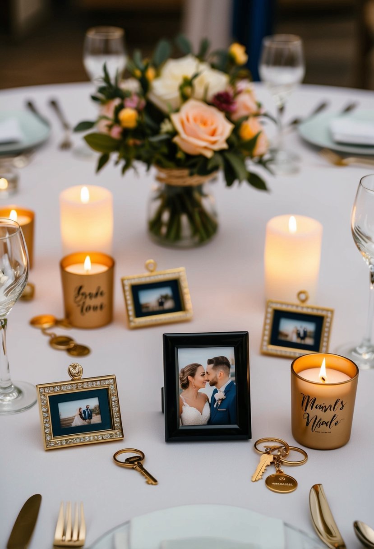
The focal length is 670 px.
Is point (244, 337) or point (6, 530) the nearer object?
point (6, 530)

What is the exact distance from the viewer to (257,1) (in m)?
3.74

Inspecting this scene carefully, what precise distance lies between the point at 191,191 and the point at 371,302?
17.5 inches

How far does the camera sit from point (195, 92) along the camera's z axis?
1.19 m

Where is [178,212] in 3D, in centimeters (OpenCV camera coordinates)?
(-2, -12, 130)

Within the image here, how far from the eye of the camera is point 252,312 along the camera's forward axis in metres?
1.12

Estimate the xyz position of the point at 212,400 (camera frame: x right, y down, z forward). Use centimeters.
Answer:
(3, 15, 82)

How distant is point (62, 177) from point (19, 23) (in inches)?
190

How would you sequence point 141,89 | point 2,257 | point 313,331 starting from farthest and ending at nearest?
point 141,89
point 313,331
point 2,257

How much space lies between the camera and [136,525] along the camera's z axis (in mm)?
656

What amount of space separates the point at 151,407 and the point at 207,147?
475 mm

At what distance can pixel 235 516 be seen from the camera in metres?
0.67

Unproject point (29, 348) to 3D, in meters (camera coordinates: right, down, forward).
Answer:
(-0.24, 0.11, 1.01)

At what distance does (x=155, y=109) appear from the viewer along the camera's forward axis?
123 centimetres

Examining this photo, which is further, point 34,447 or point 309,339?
point 309,339

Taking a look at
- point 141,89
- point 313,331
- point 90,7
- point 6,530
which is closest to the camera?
point 6,530

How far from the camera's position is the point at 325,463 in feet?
2.60

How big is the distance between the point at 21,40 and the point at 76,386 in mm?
5681

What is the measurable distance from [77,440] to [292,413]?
0.88ft

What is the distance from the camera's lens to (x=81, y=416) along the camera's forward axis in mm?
821

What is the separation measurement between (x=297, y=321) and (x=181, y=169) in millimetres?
379

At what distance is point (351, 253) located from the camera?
1307mm

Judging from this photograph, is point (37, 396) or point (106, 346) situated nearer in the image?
point (37, 396)
